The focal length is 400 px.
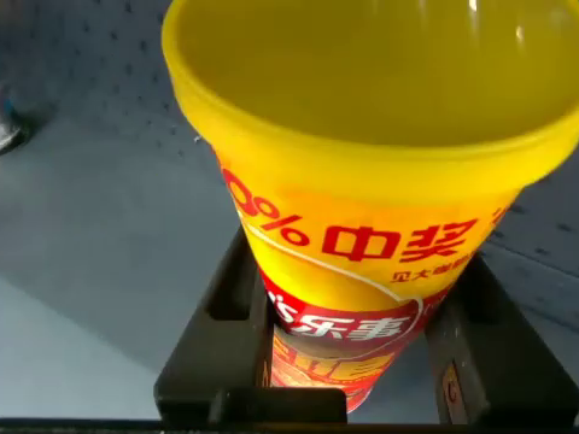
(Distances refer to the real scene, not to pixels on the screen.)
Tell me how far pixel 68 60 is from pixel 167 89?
0.11 m

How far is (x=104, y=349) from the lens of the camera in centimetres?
26.5

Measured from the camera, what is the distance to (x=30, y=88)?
41.9 centimetres

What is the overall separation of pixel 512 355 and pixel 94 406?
248 millimetres

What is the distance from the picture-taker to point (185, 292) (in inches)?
11.41

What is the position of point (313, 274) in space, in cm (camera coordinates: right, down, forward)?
(0.4, 1.0, 6.7)

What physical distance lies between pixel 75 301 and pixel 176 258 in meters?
0.07

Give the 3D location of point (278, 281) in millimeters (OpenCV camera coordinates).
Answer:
(-2, 12, 77)

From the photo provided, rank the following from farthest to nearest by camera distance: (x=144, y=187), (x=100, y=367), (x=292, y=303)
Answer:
(x=144, y=187)
(x=100, y=367)
(x=292, y=303)

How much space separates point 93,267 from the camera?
303 mm

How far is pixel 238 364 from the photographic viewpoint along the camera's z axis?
7.3cm

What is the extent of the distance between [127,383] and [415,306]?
23.0 centimetres

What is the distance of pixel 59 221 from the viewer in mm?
330

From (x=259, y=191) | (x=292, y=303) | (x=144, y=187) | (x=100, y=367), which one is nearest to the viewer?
(x=259, y=191)

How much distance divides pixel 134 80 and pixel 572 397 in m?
0.35

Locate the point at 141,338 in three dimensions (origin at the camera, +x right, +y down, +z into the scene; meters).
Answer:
(-0.096, 0.080, 0.269)

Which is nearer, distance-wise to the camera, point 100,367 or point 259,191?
point 259,191

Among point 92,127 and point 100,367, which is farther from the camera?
point 92,127

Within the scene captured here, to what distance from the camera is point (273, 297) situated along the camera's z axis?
0.09 m

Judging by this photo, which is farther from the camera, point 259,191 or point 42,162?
point 42,162

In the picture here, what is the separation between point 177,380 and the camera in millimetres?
70

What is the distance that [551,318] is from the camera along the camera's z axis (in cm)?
26.7

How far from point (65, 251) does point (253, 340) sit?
0.28 metres
